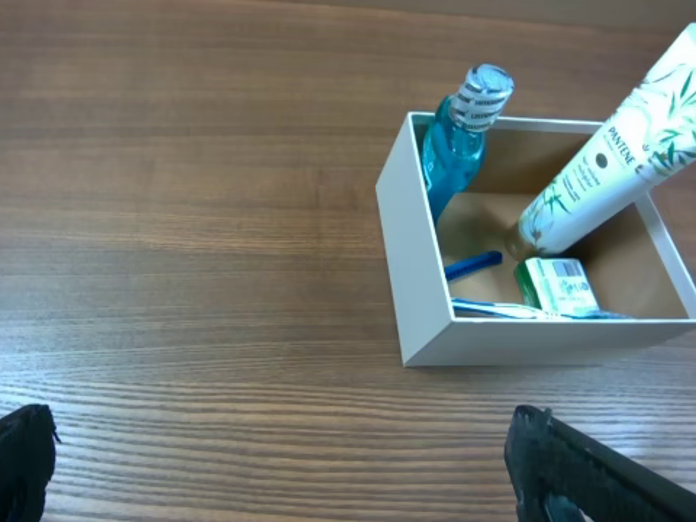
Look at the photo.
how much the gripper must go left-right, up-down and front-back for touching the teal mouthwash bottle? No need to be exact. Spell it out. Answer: right by twelve centimetres, then up by two centimetres, then forward by twenty-six centimetres
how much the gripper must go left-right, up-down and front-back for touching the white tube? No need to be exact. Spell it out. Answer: right by twenty-five centimetres, then up by three centimetres, then forward by twenty-three centimetres
